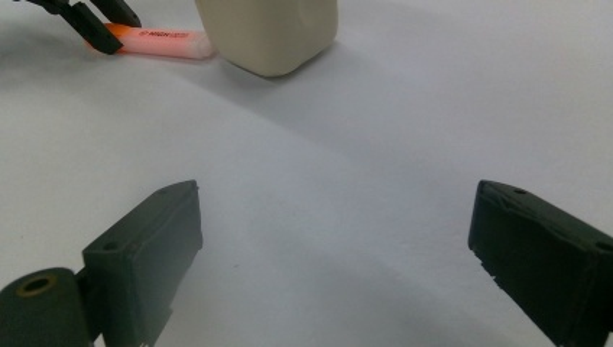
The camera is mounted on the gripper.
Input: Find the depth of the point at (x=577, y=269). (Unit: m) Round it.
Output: 0.06 m
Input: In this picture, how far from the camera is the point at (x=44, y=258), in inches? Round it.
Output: 6 in
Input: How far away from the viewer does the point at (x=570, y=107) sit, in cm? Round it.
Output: 19 cm
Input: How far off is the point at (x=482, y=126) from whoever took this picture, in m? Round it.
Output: 0.18 m
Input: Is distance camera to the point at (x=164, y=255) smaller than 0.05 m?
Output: No
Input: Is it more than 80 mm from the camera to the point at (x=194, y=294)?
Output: Yes
